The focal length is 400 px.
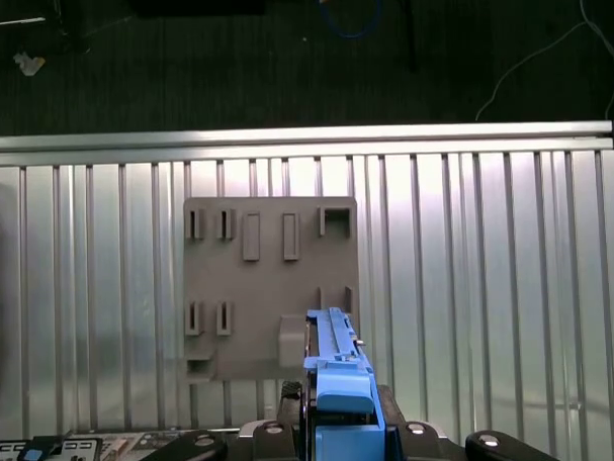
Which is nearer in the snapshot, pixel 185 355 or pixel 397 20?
pixel 185 355

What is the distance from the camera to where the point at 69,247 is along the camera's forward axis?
482mm

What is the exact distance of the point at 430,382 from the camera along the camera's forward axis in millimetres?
487

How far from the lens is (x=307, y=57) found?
132.3 centimetres

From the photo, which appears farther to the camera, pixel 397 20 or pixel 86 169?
pixel 397 20

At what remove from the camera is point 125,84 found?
130.6 cm

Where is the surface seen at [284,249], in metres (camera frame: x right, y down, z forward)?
(-0.026, 0.022, 0.470)

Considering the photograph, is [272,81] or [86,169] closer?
[86,169]

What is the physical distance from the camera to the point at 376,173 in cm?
49.4

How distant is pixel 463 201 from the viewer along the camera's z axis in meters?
0.50

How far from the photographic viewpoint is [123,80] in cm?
130.7

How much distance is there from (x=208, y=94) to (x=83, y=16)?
48.0cm

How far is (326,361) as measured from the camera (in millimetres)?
136

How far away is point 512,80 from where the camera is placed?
134.3cm

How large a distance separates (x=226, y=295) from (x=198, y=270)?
44 millimetres

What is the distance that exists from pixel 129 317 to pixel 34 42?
1.27 metres

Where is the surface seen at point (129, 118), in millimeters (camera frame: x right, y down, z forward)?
(-576, -364, 1304)

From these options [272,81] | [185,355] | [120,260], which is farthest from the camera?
[272,81]

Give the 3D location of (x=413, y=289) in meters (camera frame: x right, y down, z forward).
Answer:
(0.131, 0.073, 0.491)

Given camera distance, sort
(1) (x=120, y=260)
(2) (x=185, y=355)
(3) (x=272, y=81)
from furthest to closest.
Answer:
1. (3) (x=272, y=81)
2. (1) (x=120, y=260)
3. (2) (x=185, y=355)

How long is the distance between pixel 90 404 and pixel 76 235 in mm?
204

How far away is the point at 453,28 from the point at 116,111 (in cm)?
115.7

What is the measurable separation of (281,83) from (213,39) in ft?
0.87
